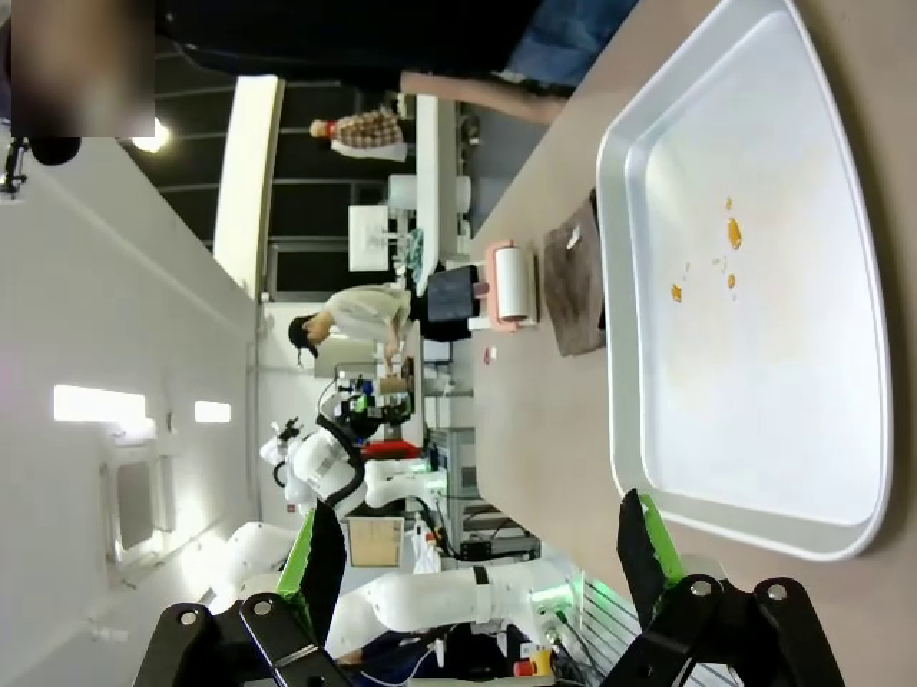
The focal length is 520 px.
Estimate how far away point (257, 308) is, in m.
5.731
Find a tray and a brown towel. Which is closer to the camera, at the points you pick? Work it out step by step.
Tray: at (750, 390), depth: about 32.0 cm
Brown towel: at (575, 294), depth: about 59.1 cm
Compare the depths: 32.0 < 59.1
Answer: tray
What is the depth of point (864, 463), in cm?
21.6
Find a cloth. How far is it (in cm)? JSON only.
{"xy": [568, 35], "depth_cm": 58.3}
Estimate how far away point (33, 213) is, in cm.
174.8
